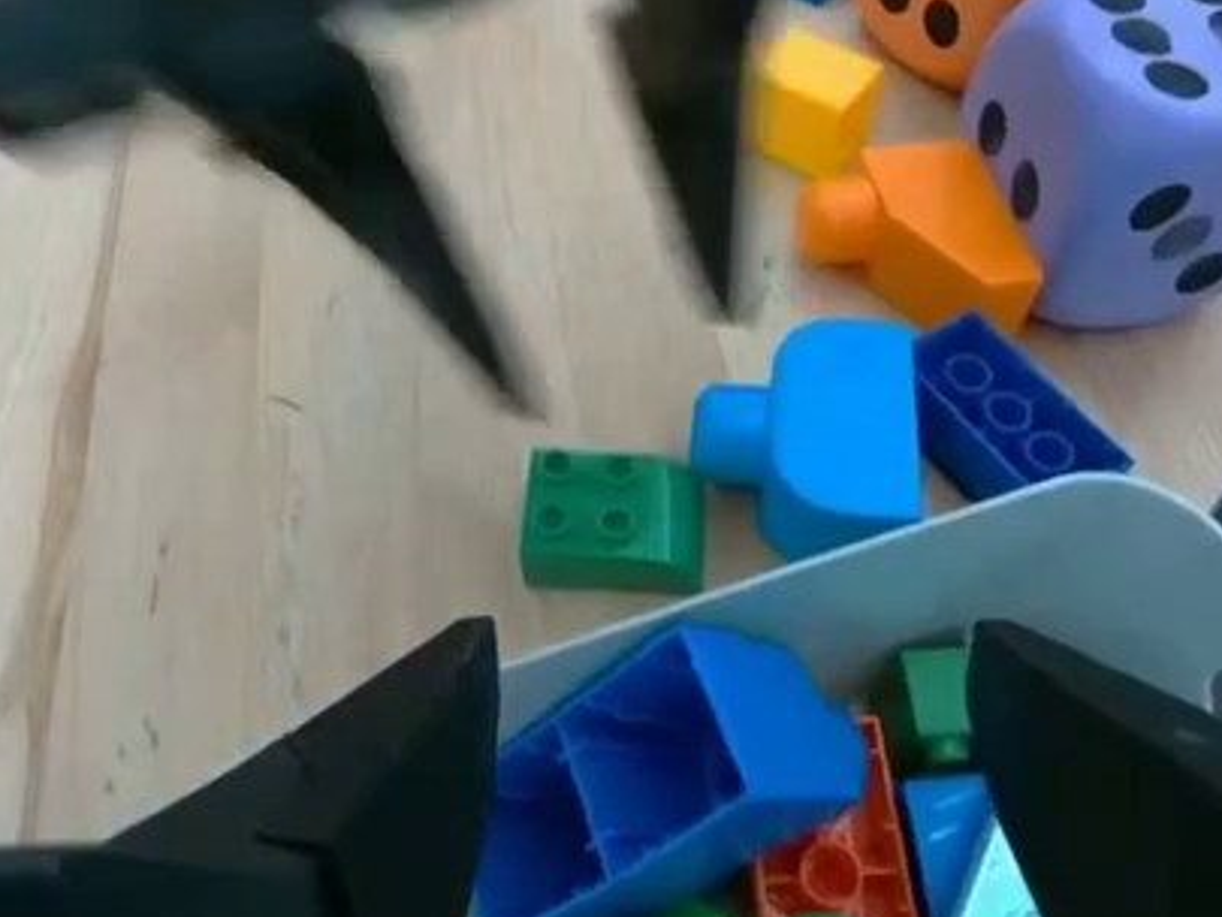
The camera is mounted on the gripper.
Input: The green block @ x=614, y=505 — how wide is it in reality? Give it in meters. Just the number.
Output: 0.047
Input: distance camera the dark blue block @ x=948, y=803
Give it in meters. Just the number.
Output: 0.194
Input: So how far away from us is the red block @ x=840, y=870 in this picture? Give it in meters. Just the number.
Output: 0.189
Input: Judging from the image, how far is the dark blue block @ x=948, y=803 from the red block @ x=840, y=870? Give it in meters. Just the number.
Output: 0.026
